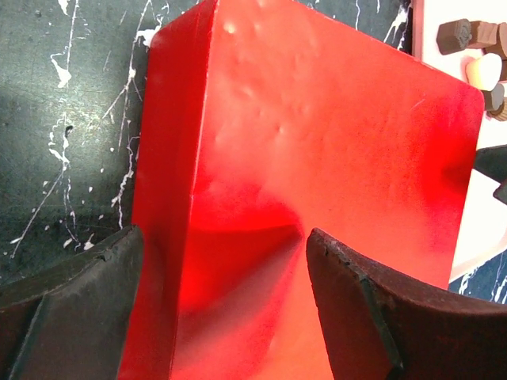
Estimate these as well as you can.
* **forward fingertip travel left to the pink tray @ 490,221 (cm):** 14.6
* **the pink tray lateral offset from jaws (cm; use signs: + is right):** 30.8
* **end effector to the dark brown chocolate @ 453,37 axial (cm):** 19.3
* **required lateral move for the dark brown chocolate @ 453,37:** right
